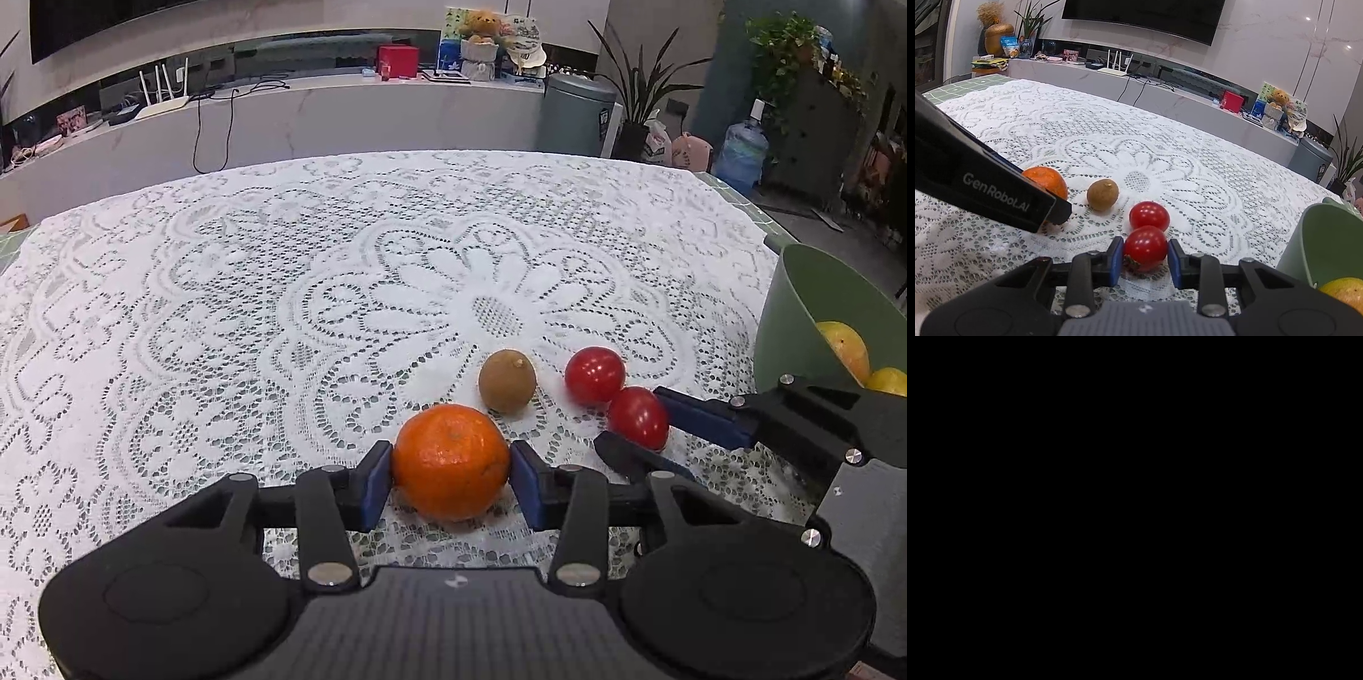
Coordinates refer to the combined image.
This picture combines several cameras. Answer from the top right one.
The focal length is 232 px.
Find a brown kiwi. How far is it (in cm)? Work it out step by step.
Location: (1102, 195)
Endpoints: (1090, 207), (1115, 182)
Apparent span = √((1115 - 1090)² + (207 - 182)²) = 35 px
Physical span ≈ 3.0 cm
Depth = focal length × physical span / apparent span = 232 × 3.0 / 35 = 19.9 cm
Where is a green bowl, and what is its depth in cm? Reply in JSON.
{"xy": [1317, 253], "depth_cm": 15.4}
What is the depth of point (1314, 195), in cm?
37.5
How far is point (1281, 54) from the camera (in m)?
1.24
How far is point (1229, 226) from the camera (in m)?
0.23
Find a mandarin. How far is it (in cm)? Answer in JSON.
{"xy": [1048, 181], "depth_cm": 15.6}
